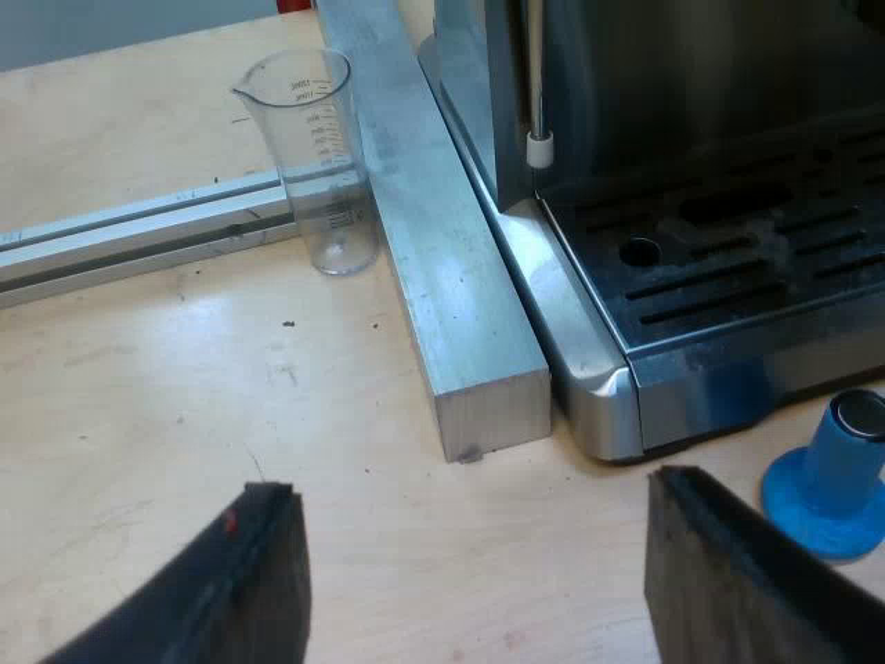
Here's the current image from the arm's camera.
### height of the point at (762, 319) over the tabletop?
5.6 centimetres

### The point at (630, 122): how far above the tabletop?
8.5 centimetres

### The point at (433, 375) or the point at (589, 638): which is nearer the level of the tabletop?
The point at (589, 638)

